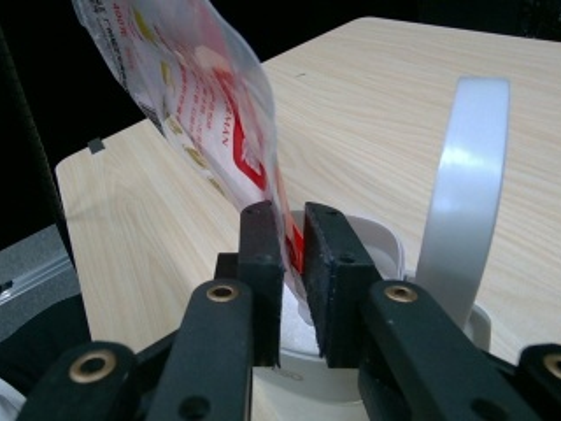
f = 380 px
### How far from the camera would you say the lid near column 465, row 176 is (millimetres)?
80

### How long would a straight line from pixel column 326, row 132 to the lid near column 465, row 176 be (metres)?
0.369

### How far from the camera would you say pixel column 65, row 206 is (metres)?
0.447

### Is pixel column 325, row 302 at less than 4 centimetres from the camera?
No

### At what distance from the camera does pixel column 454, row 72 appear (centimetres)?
47.3

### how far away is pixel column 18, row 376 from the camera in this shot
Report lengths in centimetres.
34.1

